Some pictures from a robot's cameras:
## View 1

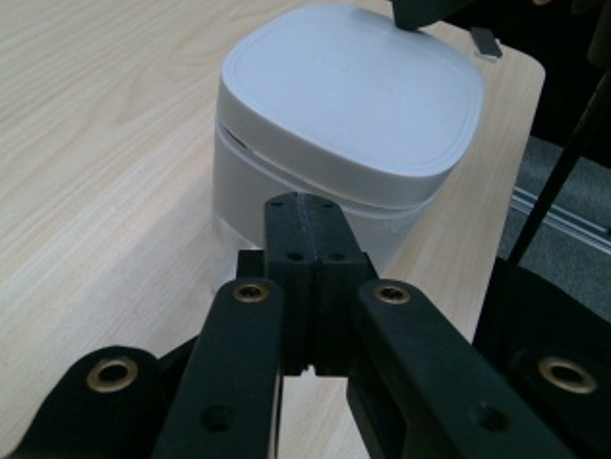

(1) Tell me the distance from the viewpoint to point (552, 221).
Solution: 124.6 cm
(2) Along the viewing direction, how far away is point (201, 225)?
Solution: 22.8 cm
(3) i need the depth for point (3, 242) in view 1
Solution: 19.7 cm
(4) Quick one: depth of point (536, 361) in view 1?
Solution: 6.4 cm
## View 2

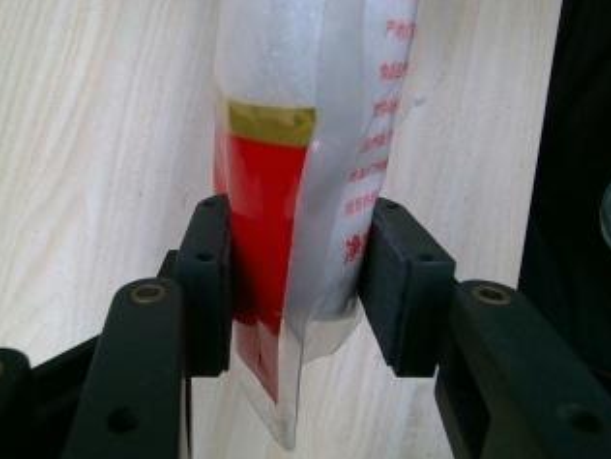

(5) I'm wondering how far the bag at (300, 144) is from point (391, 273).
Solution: 3.3 cm
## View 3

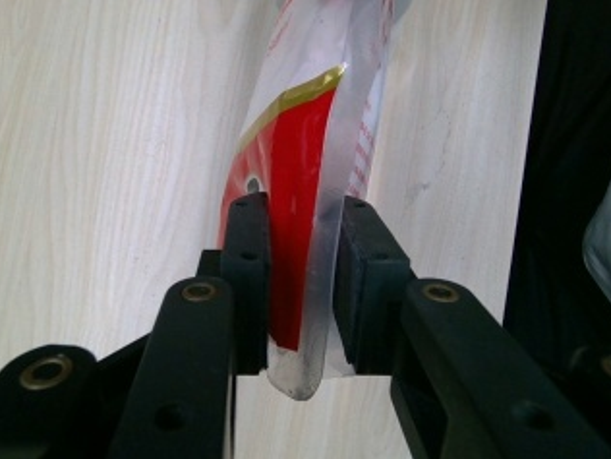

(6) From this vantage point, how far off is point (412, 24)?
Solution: 33.2 cm
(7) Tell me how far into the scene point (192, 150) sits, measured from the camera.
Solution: 33.1 cm
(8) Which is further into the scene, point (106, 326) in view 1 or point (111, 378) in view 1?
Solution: Point (106, 326) in view 1
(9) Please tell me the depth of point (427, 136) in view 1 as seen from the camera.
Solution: 12.6 cm
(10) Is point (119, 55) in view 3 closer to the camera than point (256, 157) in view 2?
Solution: No
